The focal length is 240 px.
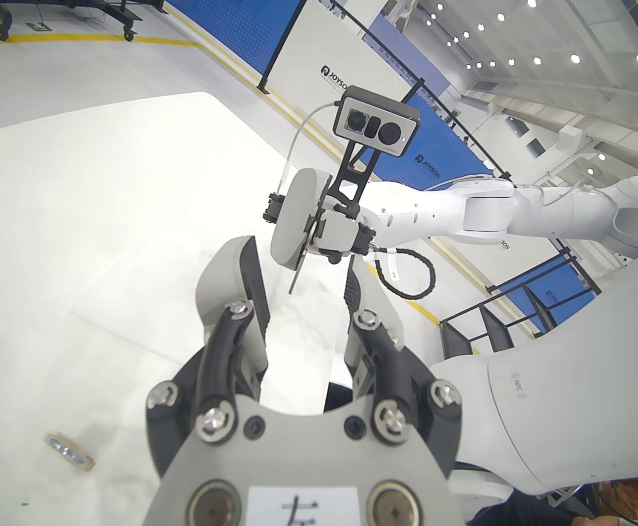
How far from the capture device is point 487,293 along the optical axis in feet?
11.491

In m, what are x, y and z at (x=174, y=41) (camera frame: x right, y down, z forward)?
(-1.298, -2.117, 2.104)

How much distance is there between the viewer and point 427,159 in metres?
2.783

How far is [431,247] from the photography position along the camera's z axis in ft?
10.702

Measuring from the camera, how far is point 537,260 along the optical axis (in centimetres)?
317.9

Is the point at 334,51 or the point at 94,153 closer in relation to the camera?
the point at 94,153

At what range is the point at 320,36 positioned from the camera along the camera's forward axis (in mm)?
2302

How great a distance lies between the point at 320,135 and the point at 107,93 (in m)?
2.173

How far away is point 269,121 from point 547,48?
5299mm

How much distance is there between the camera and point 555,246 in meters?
2.774

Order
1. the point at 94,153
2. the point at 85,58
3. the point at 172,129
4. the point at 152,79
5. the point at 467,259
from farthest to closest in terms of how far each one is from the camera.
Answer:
the point at 467,259, the point at 152,79, the point at 85,58, the point at 172,129, the point at 94,153

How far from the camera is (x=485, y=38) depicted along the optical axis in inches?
182.19

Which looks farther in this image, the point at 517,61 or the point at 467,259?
the point at 517,61

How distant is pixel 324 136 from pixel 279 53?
3.201 ft

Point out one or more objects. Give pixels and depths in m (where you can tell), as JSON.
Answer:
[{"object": "small brass lock", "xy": [67, 450], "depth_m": 0.146}, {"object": "thin metal key", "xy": [298, 267]}, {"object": "white tabletop", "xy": [100, 199], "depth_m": 0.312}]

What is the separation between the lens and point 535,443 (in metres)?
0.295

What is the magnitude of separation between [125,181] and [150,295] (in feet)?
0.634

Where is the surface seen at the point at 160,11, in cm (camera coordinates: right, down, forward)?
(-159.1, -266.6, 225.8)
